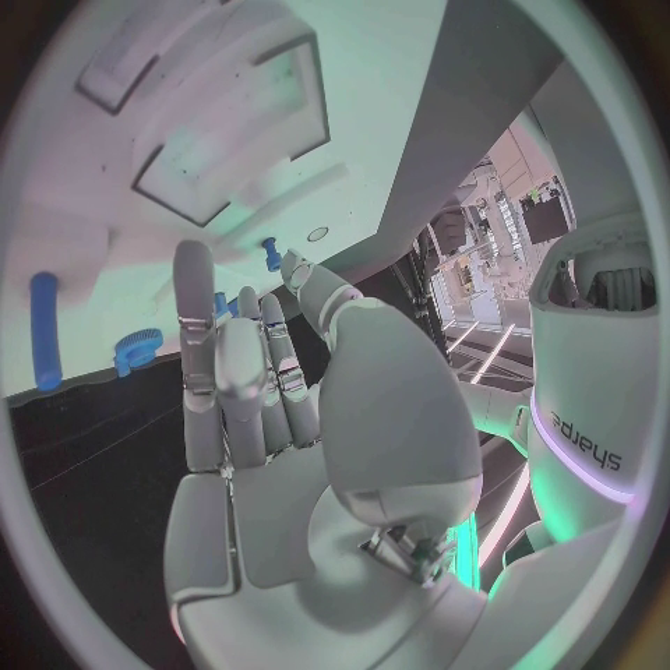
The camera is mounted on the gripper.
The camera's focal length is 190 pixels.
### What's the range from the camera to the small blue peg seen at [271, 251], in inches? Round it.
about 6 inches

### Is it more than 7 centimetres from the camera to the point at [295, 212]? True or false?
true

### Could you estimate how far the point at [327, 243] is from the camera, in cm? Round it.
about 22 centimetres

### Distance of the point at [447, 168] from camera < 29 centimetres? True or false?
true

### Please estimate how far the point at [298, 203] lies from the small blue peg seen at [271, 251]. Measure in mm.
about 40 millimetres

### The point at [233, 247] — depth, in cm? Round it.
about 13 centimetres

